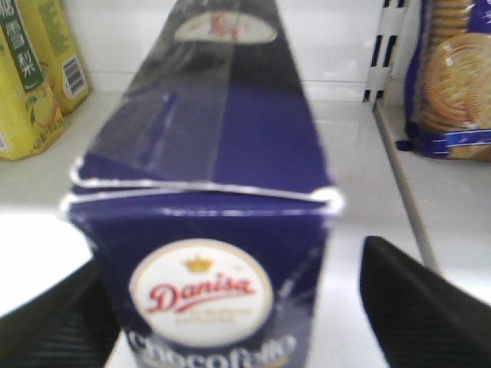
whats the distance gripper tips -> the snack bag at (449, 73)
202 mm
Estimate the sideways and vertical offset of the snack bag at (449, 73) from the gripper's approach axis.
right by 131 mm; up by 42 mm
